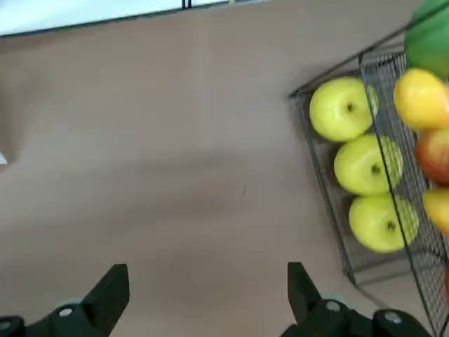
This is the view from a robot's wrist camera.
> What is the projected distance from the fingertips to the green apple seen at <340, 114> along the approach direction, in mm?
304 mm
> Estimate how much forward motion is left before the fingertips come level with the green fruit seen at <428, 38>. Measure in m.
0.152 m
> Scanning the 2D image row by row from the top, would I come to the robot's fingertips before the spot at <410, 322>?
Yes
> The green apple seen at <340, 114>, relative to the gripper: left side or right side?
Right
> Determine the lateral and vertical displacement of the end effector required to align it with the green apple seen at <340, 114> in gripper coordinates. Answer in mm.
Right: 196 mm, up: 112 mm
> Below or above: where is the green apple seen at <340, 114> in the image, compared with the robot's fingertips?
Above
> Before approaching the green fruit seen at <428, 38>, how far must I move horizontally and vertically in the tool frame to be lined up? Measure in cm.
Right: 22.2 cm, up: 17.6 cm
